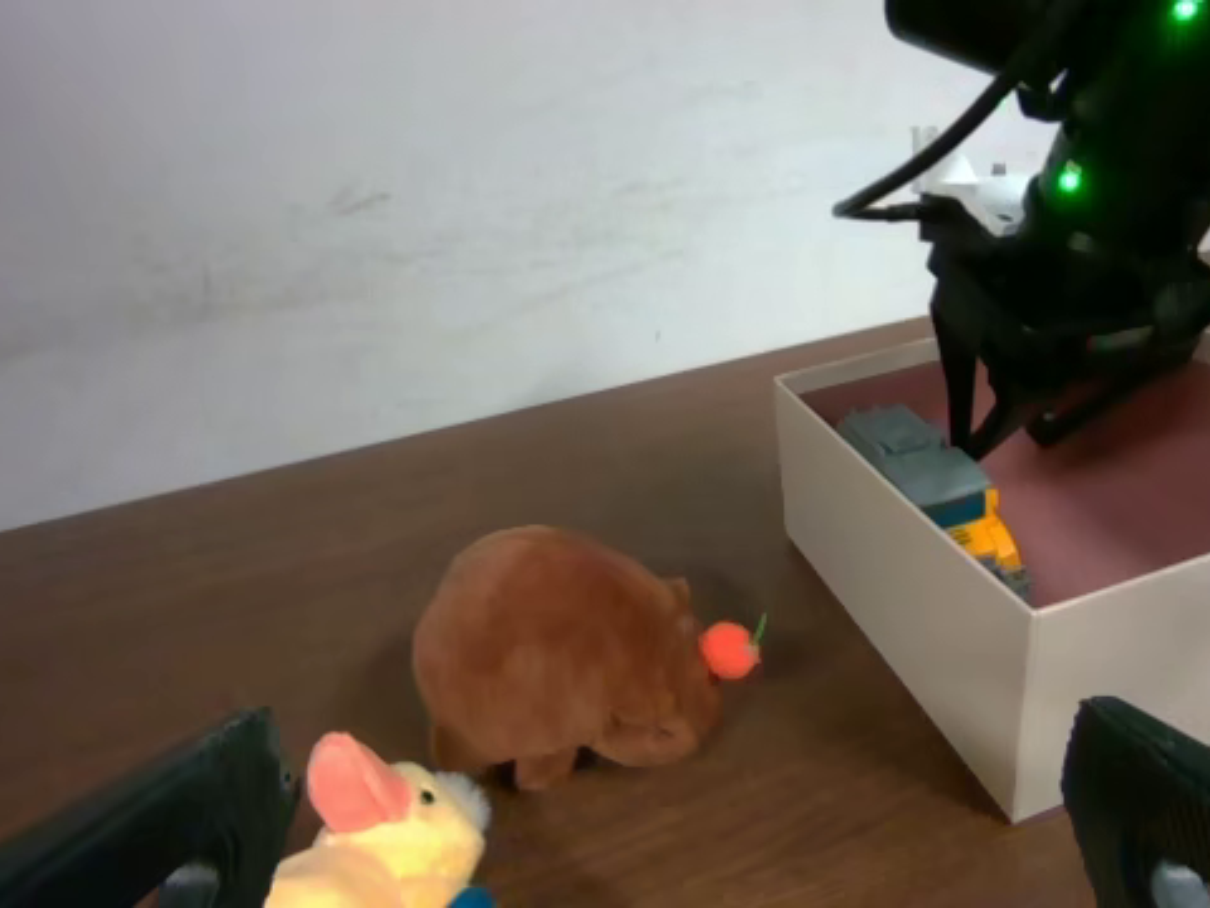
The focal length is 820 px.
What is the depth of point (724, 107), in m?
0.569
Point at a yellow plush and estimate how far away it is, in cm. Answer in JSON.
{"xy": [394, 853], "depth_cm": 24.1}
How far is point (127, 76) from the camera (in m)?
0.469
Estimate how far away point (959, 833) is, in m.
0.273
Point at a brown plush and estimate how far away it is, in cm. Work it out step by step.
Pixel: (558, 634)
Edge pixels: (415, 681), (697, 624)
Apparent size = √((697 − 415)² + (681 − 624)²) = 288 px
Actual size ≈ 10.4 cm
Distance = focal length × actual size / apparent size = 820 × 10.4 / 288 = 29.6 cm
